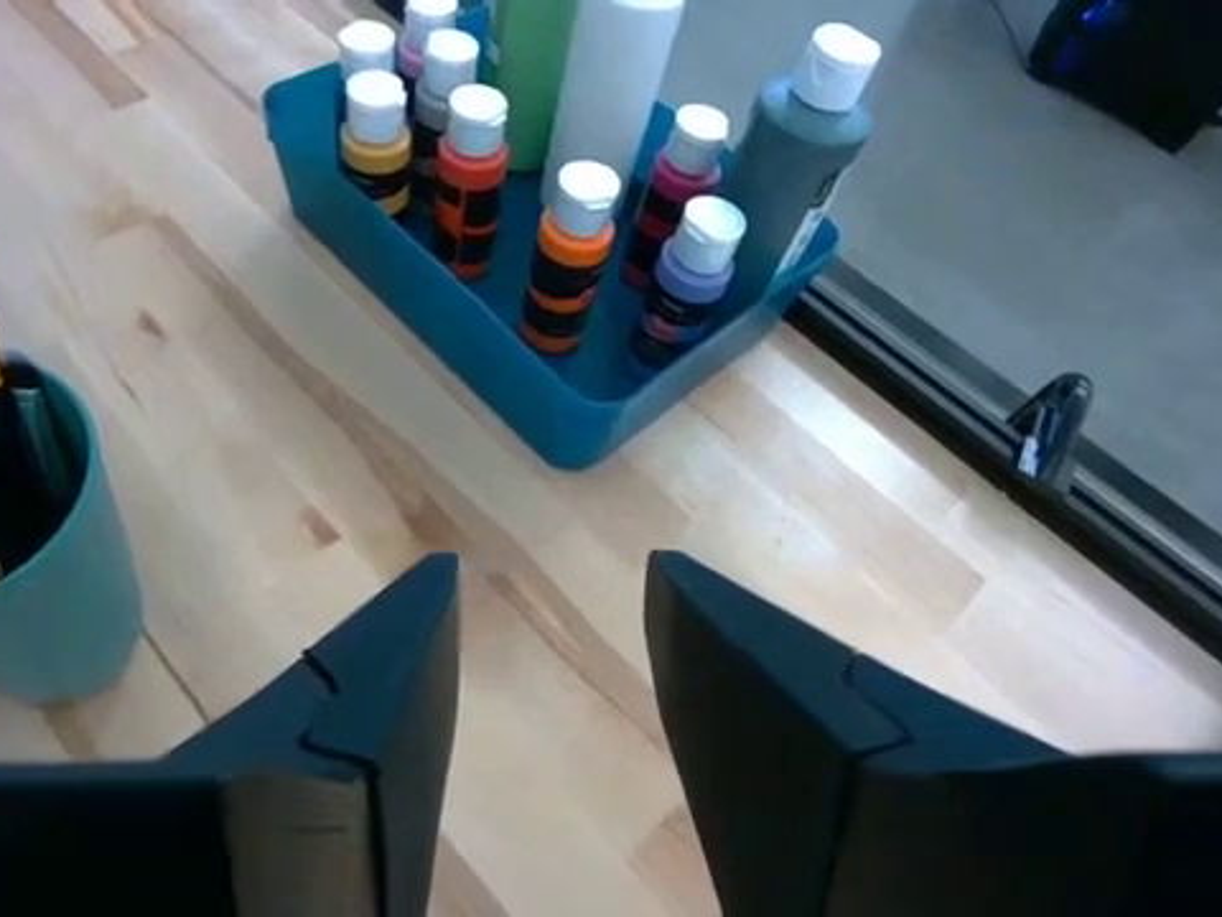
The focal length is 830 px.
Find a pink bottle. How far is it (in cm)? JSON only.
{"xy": [686, 174], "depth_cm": 40.1}
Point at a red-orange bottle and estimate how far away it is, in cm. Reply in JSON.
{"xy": [579, 220], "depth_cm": 36.0}
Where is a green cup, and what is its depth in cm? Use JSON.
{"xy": [34, 638], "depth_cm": 24.3}
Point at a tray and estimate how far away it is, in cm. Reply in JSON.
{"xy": [574, 398], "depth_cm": 33.7}
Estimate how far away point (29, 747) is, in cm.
30.2
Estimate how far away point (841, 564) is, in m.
0.384
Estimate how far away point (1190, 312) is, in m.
1.835
